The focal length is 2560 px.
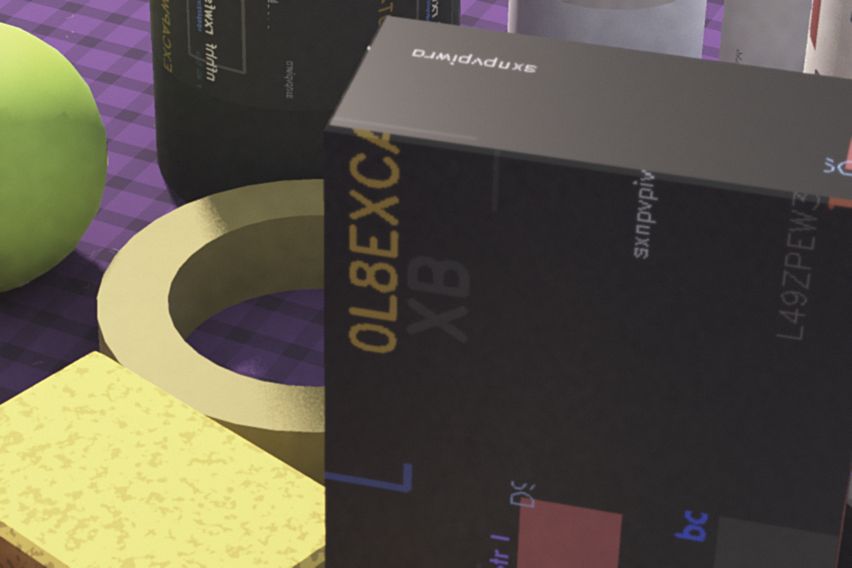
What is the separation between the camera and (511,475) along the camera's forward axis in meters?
0.447

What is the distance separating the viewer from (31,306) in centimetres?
68.8

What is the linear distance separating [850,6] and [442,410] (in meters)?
0.203

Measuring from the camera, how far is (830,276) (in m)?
0.409

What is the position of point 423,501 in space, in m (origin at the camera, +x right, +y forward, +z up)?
(0.000, 0.455, -0.039)

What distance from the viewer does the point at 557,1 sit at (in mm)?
752

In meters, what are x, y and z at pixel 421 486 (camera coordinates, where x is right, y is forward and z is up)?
(-0.001, 0.454, -0.036)

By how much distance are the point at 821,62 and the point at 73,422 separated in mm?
198

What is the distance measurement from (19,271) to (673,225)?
29.7 cm

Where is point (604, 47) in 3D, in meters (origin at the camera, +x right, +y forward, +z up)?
(0.031, 0.439, 0.041)

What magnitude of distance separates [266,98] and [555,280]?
0.937 feet

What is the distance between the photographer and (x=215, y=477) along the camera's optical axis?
1.866ft

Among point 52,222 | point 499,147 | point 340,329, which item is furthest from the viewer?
point 52,222

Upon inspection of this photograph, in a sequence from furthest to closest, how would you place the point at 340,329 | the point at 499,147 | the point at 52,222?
the point at 52,222
the point at 340,329
the point at 499,147

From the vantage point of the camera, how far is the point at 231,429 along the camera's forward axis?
61.1cm

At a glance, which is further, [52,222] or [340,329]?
[52,222]

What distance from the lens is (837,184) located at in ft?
1.328

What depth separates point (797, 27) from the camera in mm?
677

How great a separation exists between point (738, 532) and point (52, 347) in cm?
27.8

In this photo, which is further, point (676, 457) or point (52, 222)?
point (52, 222)

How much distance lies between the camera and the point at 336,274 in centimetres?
43.2

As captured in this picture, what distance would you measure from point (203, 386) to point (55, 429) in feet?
0.165

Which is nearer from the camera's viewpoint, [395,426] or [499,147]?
[499,147]
